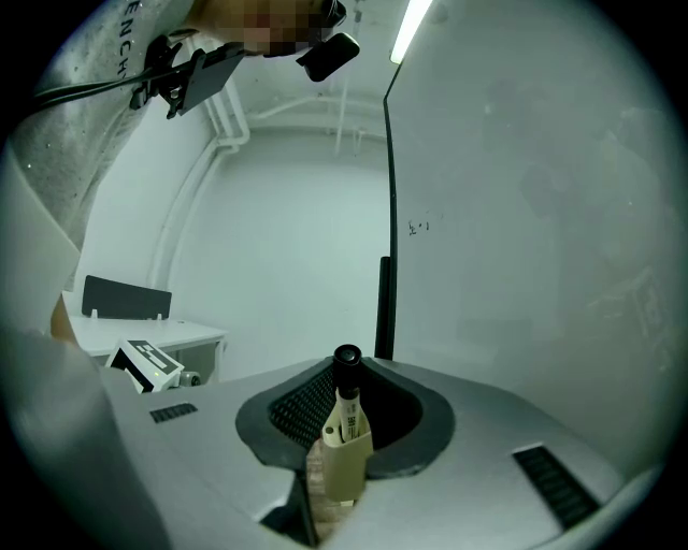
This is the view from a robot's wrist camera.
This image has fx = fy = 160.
- the surface at (244, 162) depth from viewpoint: 1.7 meters
- the surface at (372, 205) distance from lens: 1.7 meters
- lens-to-surface at (287, 356) distance: 1.3 meters
- distant one of the surface at (269, 133), the surface at (376, 261): the surface at (269, 133)
- straight-line distance the surface at (287, 356) to the surface at (312, 251): 1.0 meters
